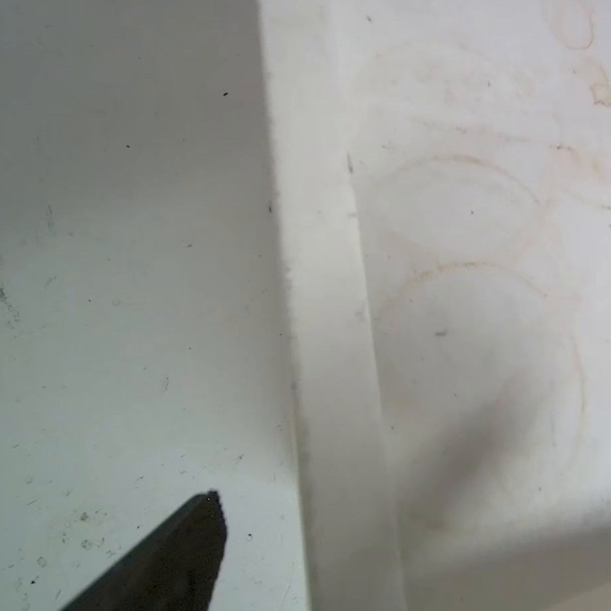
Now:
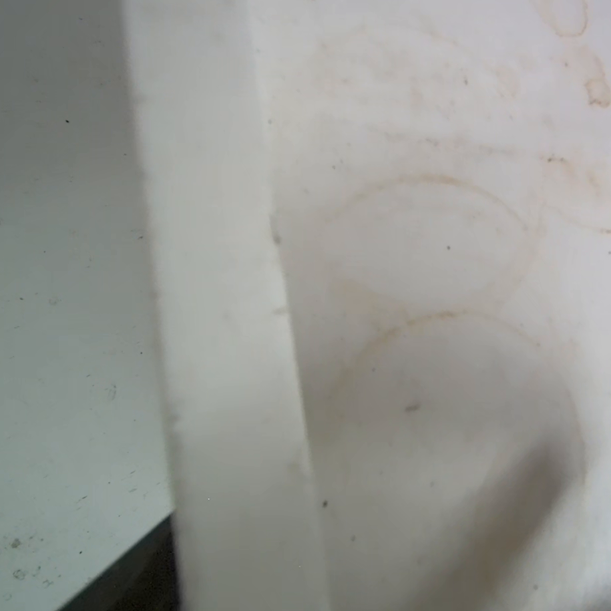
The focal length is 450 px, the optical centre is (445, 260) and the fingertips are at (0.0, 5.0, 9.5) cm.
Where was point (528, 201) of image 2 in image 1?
[539, 180]
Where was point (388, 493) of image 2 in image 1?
[420, 396]
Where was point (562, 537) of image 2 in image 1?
[564, 452]
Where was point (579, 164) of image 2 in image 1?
[584, 152]
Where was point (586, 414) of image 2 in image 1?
[587, 355]
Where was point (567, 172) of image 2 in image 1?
[573, 158]
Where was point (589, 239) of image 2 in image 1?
[592, 213]
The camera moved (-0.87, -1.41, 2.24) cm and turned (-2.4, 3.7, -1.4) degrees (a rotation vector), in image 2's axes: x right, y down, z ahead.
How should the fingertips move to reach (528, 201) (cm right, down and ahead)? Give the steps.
In image 1: (539, 180)
Lens distortion: small
Corrected for the turn = (539, 180) rotated by (2.4, -3.7, 1.4) degrees = (512, 163)
Disparity in y = 163 - 201 = -38 px
Pixels from centre = 163 - 260 = -97 px
Depth = (focal length × move down - pixels from centre × move ahead) / disparity = (450 × (-1.41) - (-97) × 2.24) / (-38) = (-634.5 - (-217.28)) / (-38) = -417.22 / (-38) = 11.0 cm
Right of the camera = (x - centre x) × depth / focal length = (528 - 445) × 11.0 / 450 = 2.0 cm
Down from the camera = (y - centre y) × depth / focal length = (201 - 260) × 11.0 / 450 = -1.4 cm
From the fingertips = (right, down, depth) - fingertips = (2.0, -1.4, 11.0) - (0.0, 5.0, 9.5) = (2.0, -6.4, 1.5) cm
Between the fingers? no
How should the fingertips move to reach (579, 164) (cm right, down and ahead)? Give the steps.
In image 1: (584, 152)
Lens distortion: small
Corrected for the turn = (584, 152) rotated by (2.4, -3.7, 1.4) degrees = (557, 137)
Disparity in y = 137 - 164 = -27 px
Pixels from centre = 137 - 260 = -123 px
Depth = (focal length × move down - pixels from centre × move ahead) / disparity = (450 × (-1.41) - (-123) × 2.24) / (-27) = (-634.5 - (-275.52)) / (-27) = -358.98 / (-27) = 13.3 cm
Right of the camera = (x - centre x) × depth / focal length = (579 - 445) × 13.3 / 450 = 4.0 cm
Down from the camera = (y - centre y) × depth / focal length = (164 - 260) × 13.3 / 450 = -2.8 cm
From the fingertips = (right, down, depth) - fingertips = (4.0, -2.8, 13.3) - (0.0, 5.0, 9.5) = (4.0, -7.8, 3.8) cm
Between the fingers? no
